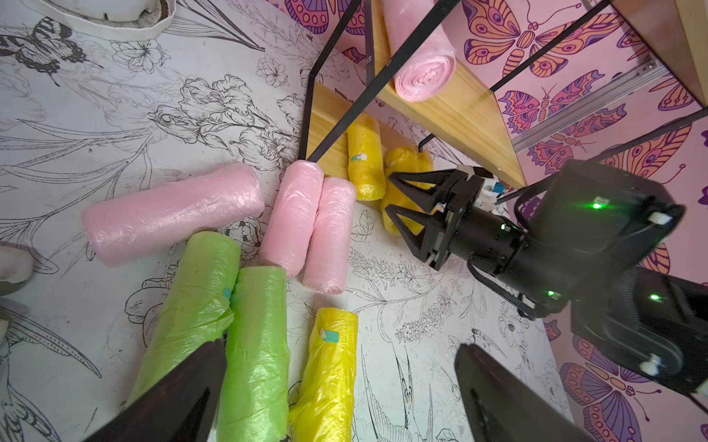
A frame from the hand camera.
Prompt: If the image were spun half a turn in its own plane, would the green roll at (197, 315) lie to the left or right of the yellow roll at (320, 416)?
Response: right

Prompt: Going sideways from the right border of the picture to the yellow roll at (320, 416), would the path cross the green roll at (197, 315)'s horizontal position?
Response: no

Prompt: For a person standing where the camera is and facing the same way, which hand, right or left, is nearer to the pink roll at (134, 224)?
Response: left

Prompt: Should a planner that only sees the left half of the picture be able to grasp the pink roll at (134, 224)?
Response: yes

